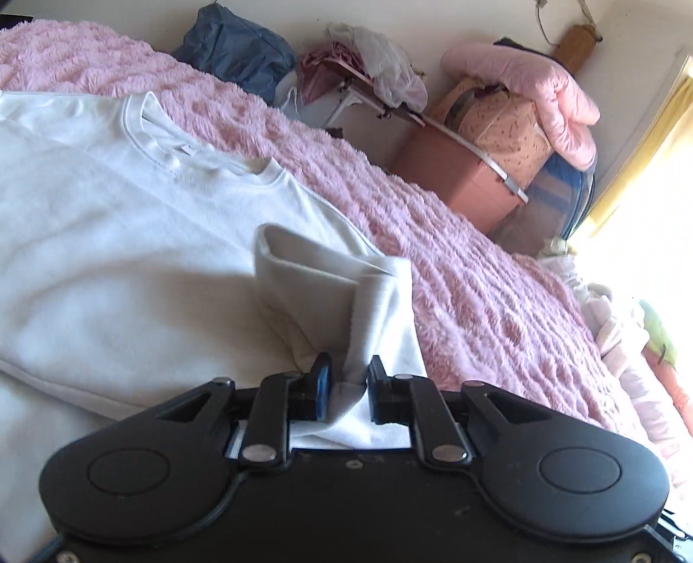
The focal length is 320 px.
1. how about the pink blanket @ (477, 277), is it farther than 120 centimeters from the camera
no
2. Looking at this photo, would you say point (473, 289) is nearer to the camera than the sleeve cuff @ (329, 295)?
no
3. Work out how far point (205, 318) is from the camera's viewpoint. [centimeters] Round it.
15 centimeters
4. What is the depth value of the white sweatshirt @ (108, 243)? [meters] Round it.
0.13 meters
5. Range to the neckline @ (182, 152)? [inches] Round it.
10 inches
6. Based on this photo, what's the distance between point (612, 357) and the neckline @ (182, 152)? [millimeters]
1323 millimeters
